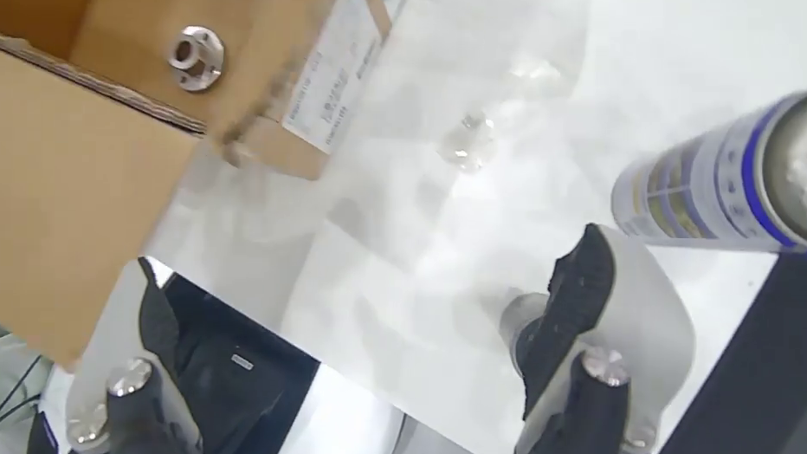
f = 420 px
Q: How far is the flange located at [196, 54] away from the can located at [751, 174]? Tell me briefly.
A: Close to 37.5 cm.
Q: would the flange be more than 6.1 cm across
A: no
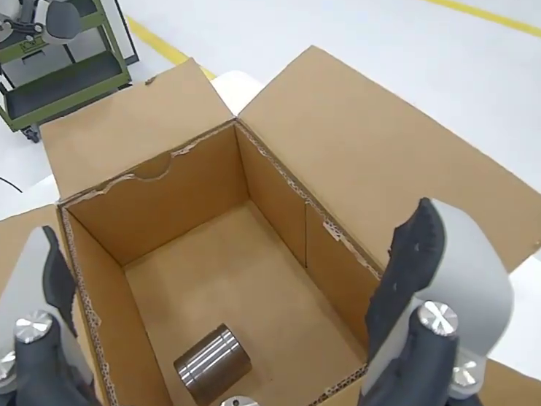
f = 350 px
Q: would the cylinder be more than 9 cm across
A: no
